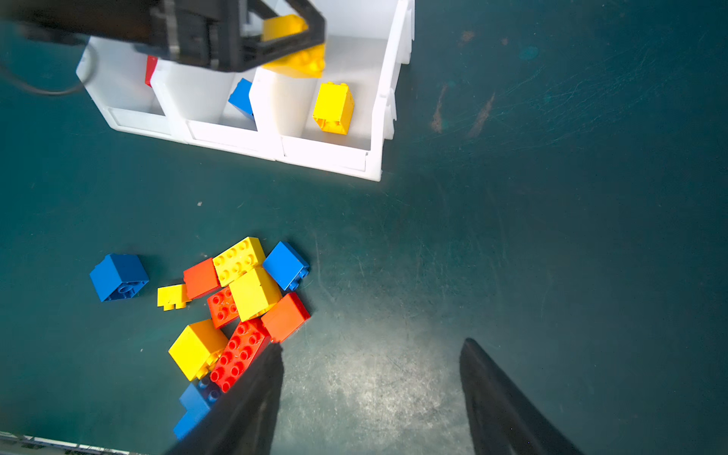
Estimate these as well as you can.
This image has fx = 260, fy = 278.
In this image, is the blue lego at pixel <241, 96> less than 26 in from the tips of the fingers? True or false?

True.

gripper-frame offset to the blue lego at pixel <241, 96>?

5.8 in left, 3.0 in up, 10.6 in forward.

